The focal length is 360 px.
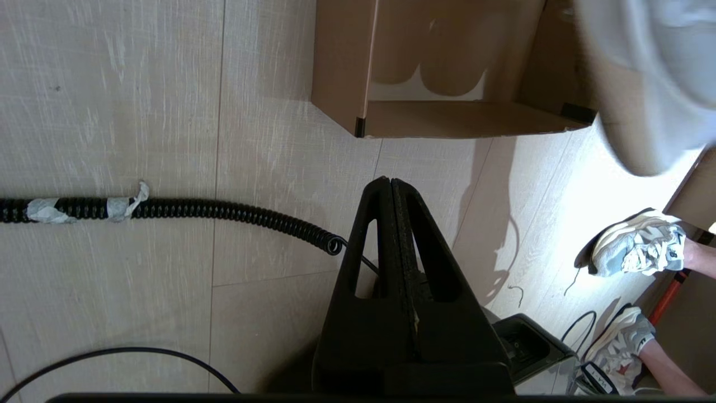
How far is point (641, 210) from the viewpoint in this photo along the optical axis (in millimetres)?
899

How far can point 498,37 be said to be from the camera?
46.2cm

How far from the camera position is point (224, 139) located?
372mm

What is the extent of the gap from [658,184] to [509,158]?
0.568 metres

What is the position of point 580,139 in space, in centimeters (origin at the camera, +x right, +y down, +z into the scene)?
(40.1, -11.9, 64.4)

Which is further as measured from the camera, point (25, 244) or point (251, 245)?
point (251, 245)

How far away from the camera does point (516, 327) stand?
1.552ft

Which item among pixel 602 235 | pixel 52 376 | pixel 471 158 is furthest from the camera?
pixel 602 235

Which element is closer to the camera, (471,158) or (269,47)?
(269,47)

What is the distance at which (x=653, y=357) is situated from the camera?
1.138 m

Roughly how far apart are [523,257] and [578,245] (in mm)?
195

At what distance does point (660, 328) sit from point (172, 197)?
5.413 ft

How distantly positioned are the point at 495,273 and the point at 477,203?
0.686 feet

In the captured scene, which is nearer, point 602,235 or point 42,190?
point 42,190

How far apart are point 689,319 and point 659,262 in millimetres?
662

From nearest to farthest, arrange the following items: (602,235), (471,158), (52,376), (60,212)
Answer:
(60,212)
(52,376)
(471,158)
(602,235)

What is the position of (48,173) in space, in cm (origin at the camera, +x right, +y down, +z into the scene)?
(-27.3, -2.8, 31.7)

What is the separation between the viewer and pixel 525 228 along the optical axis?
0.698 metres

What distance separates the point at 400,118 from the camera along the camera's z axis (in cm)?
37.2

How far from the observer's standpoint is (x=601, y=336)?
1.241 m

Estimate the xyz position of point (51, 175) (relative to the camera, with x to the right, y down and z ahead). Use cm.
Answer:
(-27.2, -2.7, 31.8)

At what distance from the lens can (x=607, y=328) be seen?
1.232m

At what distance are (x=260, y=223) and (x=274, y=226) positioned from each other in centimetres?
1.6
